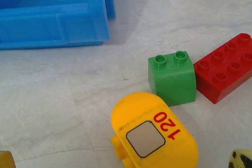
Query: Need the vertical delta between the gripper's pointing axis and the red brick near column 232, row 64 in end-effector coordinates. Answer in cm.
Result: Up by 0.8 centimetres.
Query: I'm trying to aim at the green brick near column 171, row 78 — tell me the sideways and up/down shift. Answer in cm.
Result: Right by 3.8 centimetres, up by 0.1 centimetres.
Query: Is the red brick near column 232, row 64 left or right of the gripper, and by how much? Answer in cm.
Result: Right by 8.8 centimetres.
